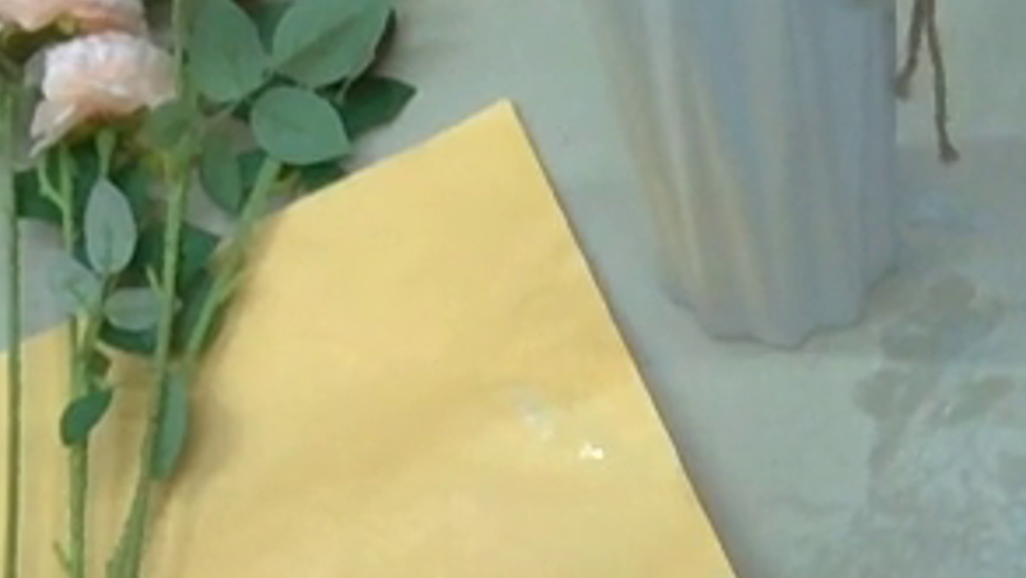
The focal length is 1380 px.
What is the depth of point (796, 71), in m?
0.35
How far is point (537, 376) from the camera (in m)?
0.50
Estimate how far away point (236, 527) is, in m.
0.52
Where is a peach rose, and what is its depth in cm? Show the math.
Location: (106, 75)
Opposite edges: (39, 98), (164, 55)
Size in pixels = √((164 − 39)² + (98 − 55)²) = 132 px
Real size ≈ 5.5 cm
Depth = focal length × real size ÷ size in pixels = 1380 × 5.5 ÷ 132 = 57.5 cm
